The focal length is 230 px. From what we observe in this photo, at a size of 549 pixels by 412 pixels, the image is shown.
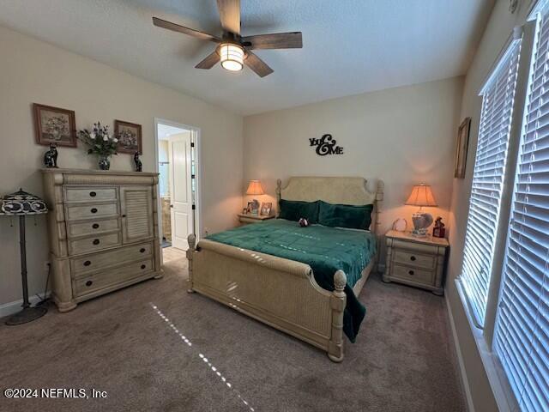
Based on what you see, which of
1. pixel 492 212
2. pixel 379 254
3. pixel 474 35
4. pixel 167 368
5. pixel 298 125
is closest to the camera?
pixel 492 212

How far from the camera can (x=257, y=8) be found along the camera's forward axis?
1.83 metres

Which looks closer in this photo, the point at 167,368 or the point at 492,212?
the point at 492,212

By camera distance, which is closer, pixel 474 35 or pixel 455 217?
pixel 474 35

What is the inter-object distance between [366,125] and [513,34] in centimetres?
238

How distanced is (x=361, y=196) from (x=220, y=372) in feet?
9.38

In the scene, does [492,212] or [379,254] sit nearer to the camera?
[492,212]

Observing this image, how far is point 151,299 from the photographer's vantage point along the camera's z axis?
8.55 ft

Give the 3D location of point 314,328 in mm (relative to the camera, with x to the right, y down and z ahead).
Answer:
(321, 985, 1854)

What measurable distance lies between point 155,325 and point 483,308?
2545 mm

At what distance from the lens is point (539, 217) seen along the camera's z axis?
2.66 feet

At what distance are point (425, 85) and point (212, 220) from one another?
12.9ft

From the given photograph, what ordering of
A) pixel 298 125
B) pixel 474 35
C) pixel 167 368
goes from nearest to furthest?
pixel 167 368, pixel 474 35, pixel 298 125

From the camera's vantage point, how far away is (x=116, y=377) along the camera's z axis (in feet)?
5.24

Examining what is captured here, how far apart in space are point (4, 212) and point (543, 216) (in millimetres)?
3509

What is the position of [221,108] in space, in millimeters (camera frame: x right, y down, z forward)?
(-991, -1829, 4324)

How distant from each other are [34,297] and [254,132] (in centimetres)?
397

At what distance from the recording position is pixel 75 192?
2.37 m

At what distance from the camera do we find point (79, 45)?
7.82 ft

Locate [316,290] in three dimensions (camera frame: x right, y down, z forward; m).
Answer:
(0.34, 0.67, 1.82)

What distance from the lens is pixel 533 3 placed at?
3.28 feet

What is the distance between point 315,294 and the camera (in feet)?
5.99

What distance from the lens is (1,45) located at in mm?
2098
